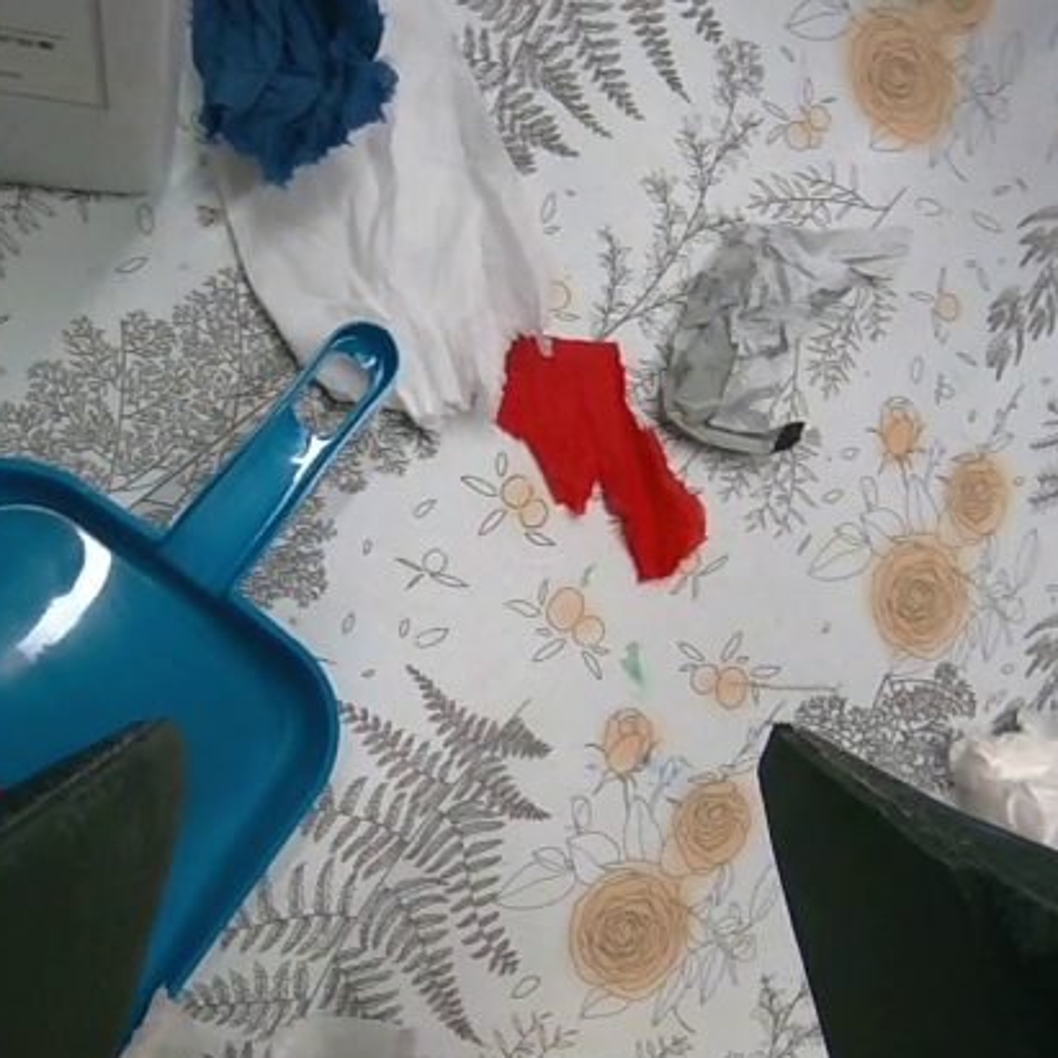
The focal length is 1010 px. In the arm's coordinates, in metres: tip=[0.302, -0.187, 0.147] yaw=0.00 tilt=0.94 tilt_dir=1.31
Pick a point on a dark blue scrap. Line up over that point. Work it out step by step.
Dark blue scrap: pixel (292, 75)
Where the gripper would land: (335, 709)
Error right in the picture ≈ -0.014 m
Error up in the picture ≈ 0.153 m
Picture right, in the arm's axes = (cos(yaw), sin(yaw)) = (cos(0.00), sin(0.00)) = (1.000, 0.000)
Picture up, in the arm's axes = (-sin(yaw), cos(yaw)) = (0.000, 1.000)
Move = error right × picture right + error up × picture up = -0.014 × (1.000, 0.000) + 0.153 × (0.000, 1.000) = (-0.014, 0.153) m
Target = tip + move = (0.302, -0.187) + (-0.014, 0.153) = (0.288, -0.034) m
Distance to move = √((-0.014)² + 0.153²) = 0.154 m
Lined up to begin with (within 0.02 m)? 0.154 ≥ 0.02, so no
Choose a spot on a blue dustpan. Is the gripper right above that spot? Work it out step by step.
Blue dustpan: pixel (6, 619)
Where the gripper would land: (335, 709)
Error right in the picture ≈ -0.077 m
Error up in the picture ≈ 0.022 m
Picture right, in the arm's axes = (cos(yaw), sin(yaw)) = (cos(0.00), sin(0.00)) = (1.000, 0.000)
Picture up, in the arm's axes = (-sin(yaw), cos(yaw)) = (0.000, 1.000)
Move = error right × picture right + error up × picture up = -0.077 × (1.000, 0.000) + 0.022 × (0.000, 1.000) = (-0.077, 0.022) m
Target = tip + move = (0.302, -0.187) + (-0.077, 0.022) = (0.225, -0.165) m
Distance to move = √((-0.077)² + 0.022²) = 0.080 m
Lined up (within 0.02 m)? 0.080 ≥ 0.02, so no
